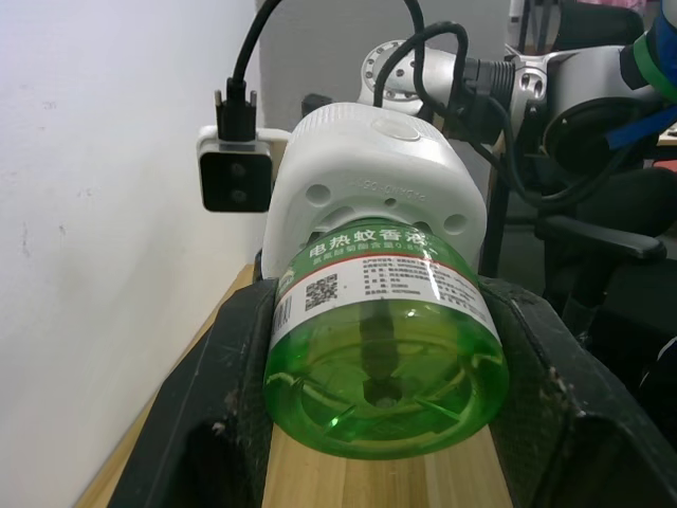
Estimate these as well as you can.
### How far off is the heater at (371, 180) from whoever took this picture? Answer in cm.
9.6 cm.

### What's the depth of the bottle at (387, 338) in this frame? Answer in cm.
6.3 cm.

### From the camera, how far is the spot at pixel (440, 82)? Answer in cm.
26.9 cm.

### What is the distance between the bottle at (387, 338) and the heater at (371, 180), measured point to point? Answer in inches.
1.8 in.

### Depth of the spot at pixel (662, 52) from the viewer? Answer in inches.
8.9 in.

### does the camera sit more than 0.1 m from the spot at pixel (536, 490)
No.

